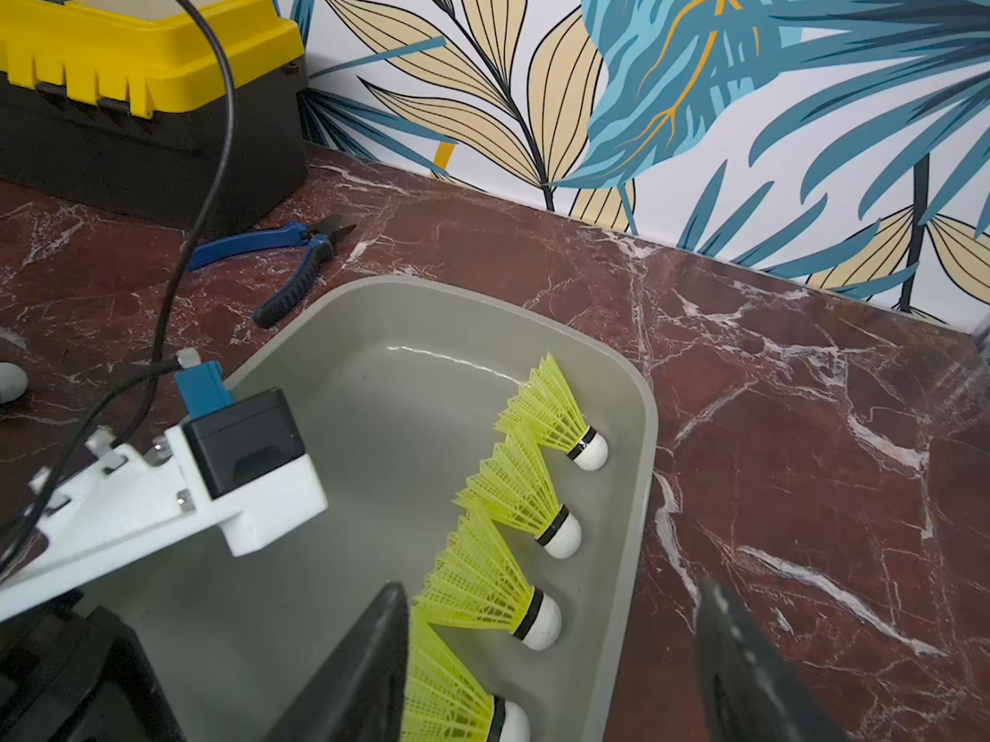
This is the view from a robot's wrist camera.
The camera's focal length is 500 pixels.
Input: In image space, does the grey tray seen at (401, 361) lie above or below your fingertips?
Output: above
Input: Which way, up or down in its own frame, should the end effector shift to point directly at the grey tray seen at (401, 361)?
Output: down
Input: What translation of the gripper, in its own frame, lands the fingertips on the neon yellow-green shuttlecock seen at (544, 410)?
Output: 6 mm to the left; 115 mm down; 218 mm forward
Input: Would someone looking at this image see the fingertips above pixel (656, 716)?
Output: yes
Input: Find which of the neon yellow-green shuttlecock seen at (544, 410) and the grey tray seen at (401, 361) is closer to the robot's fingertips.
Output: the neon yellow-green shuttlecock
